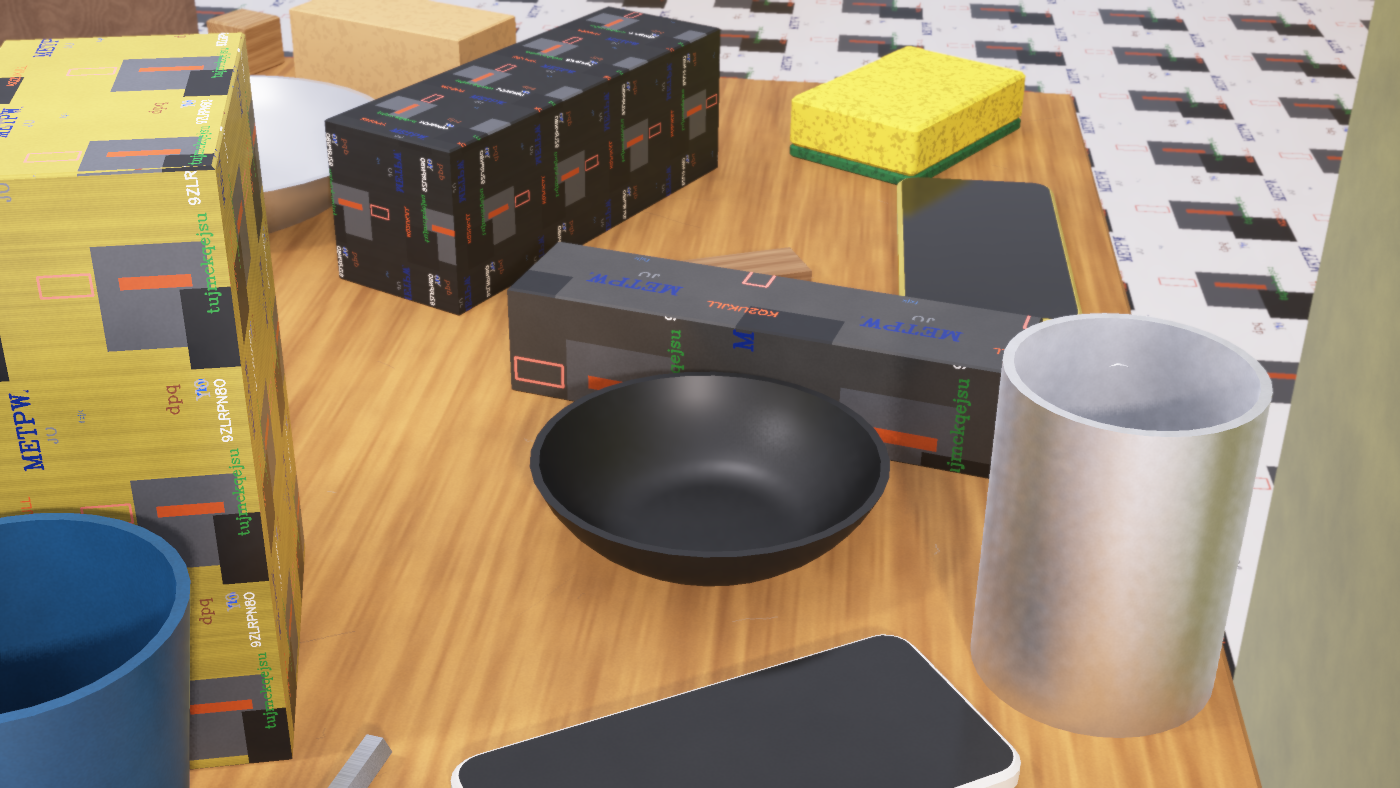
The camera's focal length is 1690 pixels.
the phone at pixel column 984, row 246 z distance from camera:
75.0 centimetres
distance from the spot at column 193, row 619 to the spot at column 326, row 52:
50.3 centimetres
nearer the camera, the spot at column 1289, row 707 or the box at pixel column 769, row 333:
The box at pixel column 769, row 333
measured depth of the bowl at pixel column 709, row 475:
58.4 centimetres
